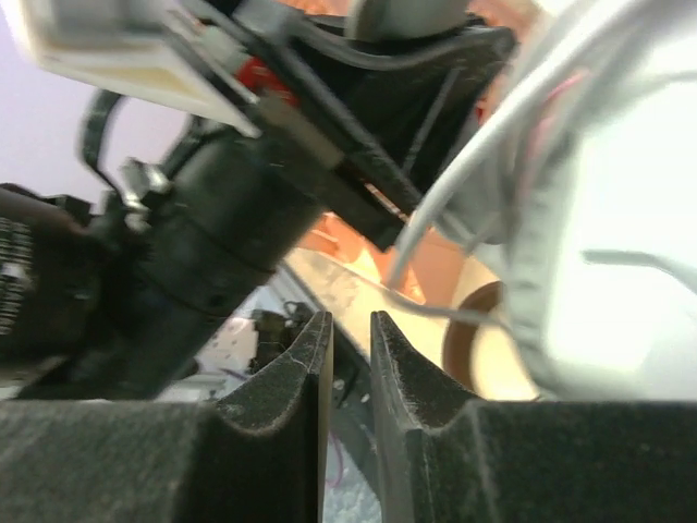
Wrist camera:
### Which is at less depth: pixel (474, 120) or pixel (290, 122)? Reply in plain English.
Pretty sure it's pixel (290, 122).

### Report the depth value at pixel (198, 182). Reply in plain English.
I'd estimate 15.6 centimetres.

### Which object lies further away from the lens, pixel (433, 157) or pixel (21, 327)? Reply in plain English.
Looks like pixel (433, 157).

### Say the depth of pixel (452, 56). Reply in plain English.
It's 17.5 centimetres away.

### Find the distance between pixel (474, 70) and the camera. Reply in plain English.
Close to 18.9 centimetres.

